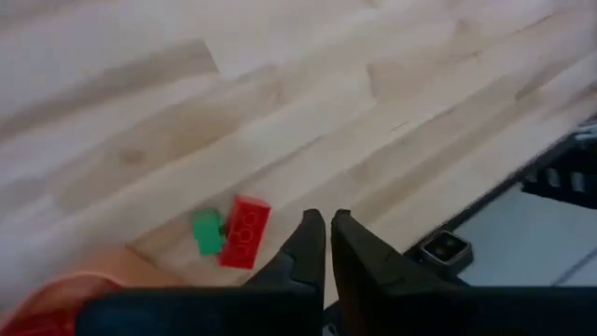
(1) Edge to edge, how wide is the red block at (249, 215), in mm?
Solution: Something like 33 millimetres.
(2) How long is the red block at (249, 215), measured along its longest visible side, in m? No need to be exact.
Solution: 0.07 metres, roughly.
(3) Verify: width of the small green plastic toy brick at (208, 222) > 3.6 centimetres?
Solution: no
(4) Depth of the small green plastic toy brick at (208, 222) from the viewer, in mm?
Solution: That's 258 millimetres.
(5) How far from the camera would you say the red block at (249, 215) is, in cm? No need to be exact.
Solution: Roughly 28 centimetres from the viewpoint.
